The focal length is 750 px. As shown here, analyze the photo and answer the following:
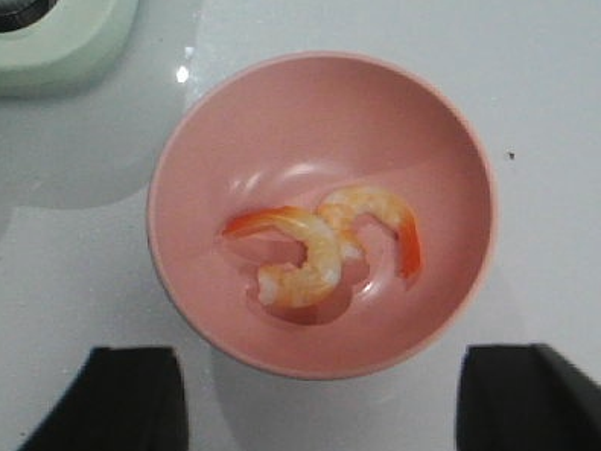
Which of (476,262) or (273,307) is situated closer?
(476,262)

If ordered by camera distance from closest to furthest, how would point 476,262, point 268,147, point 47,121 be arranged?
1. point 476,262
2. point 268,147
3. point 47,121

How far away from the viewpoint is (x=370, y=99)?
0.33 metres

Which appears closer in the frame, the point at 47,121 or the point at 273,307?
the point at 273,307

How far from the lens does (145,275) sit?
1.135ft

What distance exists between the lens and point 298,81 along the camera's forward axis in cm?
32.2

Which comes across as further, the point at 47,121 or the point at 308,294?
the point at 47,121

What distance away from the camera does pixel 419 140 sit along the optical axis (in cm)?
32.7

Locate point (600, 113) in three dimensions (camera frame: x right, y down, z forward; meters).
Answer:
(0.145, -0.054, 0.363)

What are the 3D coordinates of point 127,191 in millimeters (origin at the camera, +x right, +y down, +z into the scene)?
(-83, -17, 360)

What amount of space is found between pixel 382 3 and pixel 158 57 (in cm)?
12.0

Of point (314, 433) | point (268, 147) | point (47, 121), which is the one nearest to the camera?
point (314, 433)

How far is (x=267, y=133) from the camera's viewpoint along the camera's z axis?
0.34 metres

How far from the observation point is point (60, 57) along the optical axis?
1.053 feet

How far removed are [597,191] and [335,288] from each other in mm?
133

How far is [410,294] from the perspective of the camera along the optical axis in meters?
0.32

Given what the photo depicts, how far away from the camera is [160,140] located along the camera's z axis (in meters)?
0.37

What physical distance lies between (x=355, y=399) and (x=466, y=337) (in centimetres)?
5.6

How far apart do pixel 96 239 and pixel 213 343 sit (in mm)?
108

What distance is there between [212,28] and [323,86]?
0.10 m

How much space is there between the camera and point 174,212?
30.6 cm

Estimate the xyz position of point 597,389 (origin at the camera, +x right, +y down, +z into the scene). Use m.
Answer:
(0.036, 0.020, 0.092)

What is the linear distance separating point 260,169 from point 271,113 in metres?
0.03
